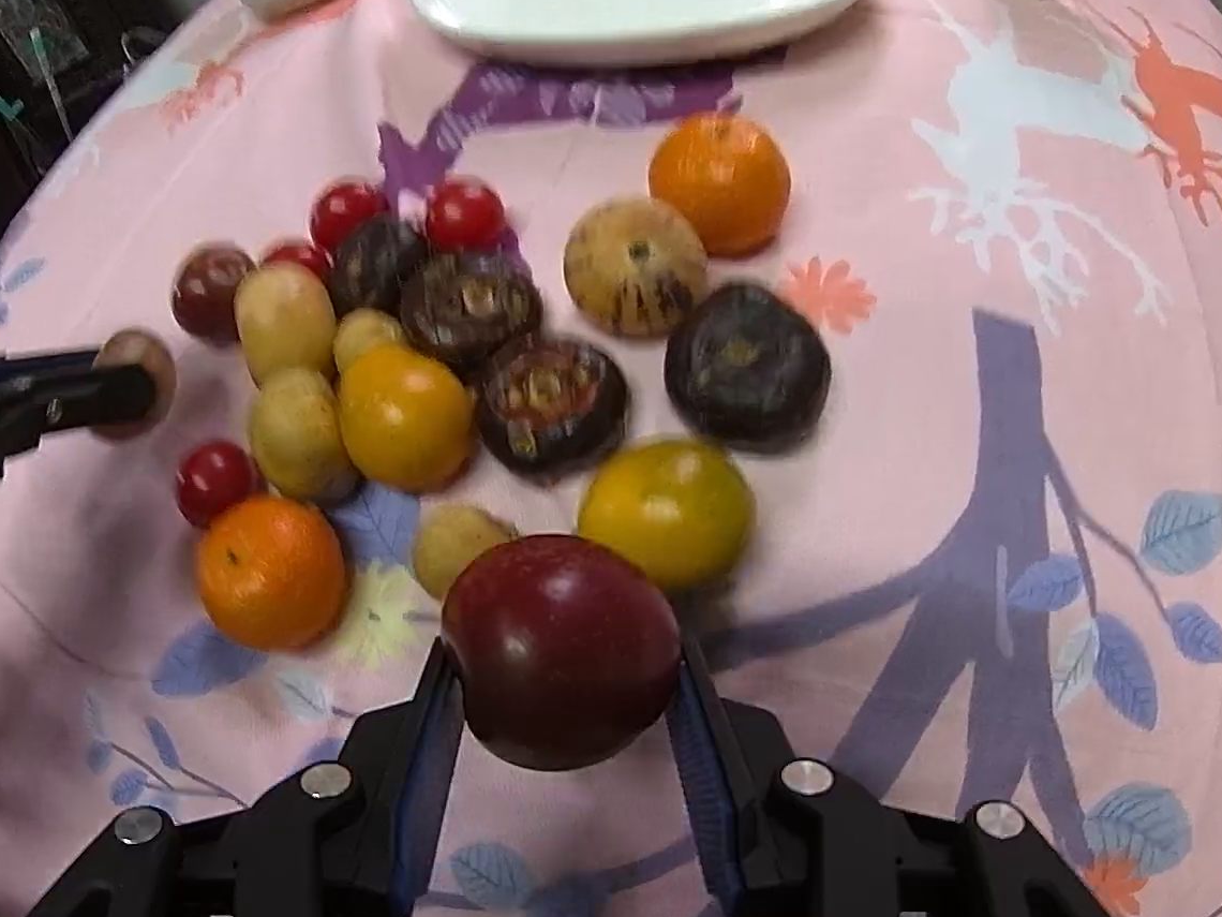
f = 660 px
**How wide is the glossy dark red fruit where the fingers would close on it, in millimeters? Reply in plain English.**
It's about 38 mm across.

